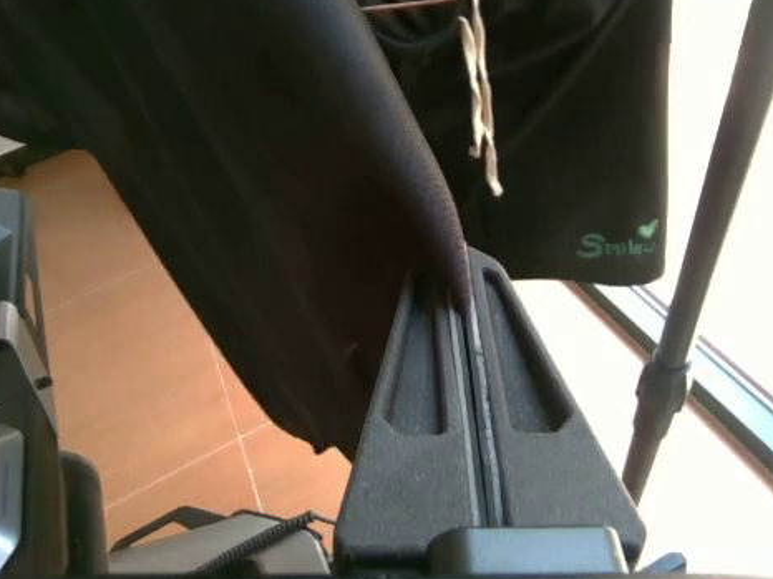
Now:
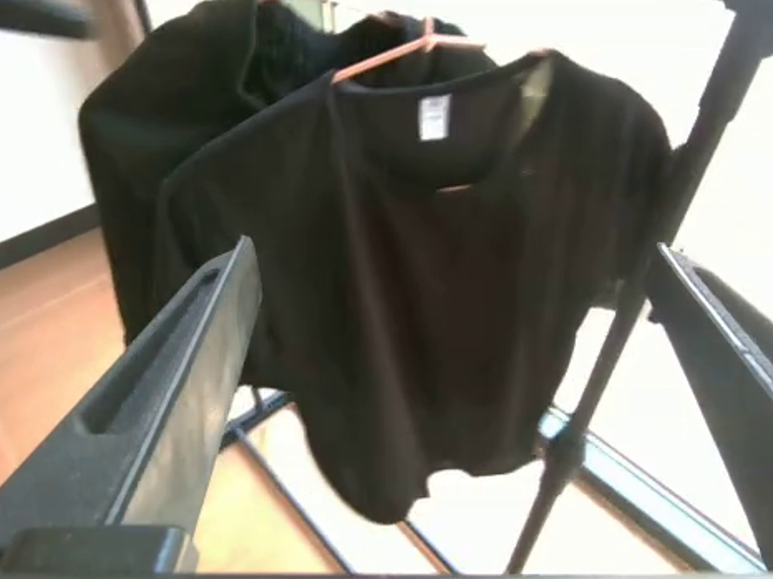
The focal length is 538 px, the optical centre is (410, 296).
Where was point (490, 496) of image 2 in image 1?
hidden
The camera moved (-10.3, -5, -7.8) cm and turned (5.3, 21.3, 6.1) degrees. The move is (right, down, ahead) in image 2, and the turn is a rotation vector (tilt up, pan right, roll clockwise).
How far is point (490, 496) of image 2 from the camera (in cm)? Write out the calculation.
Same point in image 1: hidden, so can't triangulate
Depth ≈ 126.7 cm
